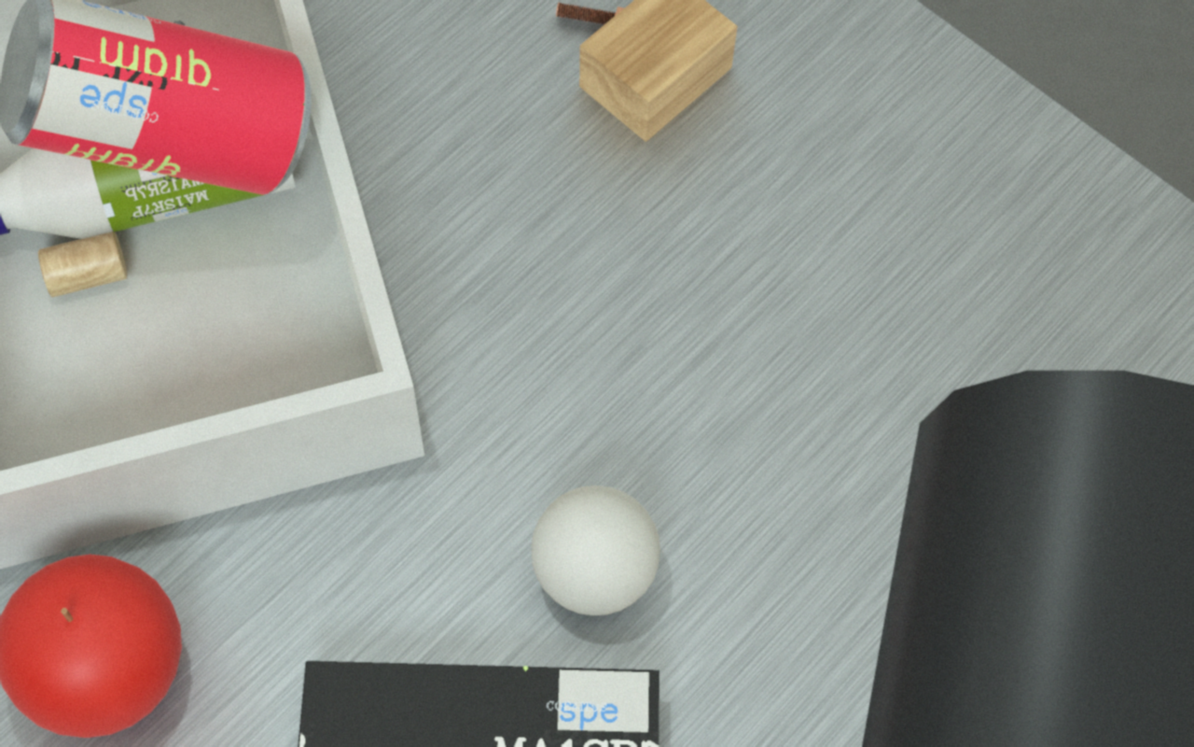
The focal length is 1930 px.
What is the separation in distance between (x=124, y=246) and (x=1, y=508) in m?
0.172

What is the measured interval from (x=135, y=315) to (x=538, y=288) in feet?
0.634

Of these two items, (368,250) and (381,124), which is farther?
(381,124)

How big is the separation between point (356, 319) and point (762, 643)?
24.7cm

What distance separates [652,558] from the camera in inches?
32.80

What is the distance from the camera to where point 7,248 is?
0.937 m

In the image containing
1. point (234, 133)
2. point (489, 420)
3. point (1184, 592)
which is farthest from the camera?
point (489, 420)

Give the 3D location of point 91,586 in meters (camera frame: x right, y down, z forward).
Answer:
(-0.208, 0.088, 0.794)

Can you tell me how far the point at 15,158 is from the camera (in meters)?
0.959

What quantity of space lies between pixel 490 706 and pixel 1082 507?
1.560ft

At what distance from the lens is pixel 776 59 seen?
0.996 meters

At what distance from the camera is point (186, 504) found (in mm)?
866

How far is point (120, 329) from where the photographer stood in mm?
919

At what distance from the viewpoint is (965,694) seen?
1.208ft

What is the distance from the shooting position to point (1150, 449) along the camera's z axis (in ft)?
1.244

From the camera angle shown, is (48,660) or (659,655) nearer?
(48,660)

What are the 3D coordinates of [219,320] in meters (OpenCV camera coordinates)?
(-0.180, -0.025, 0.922)
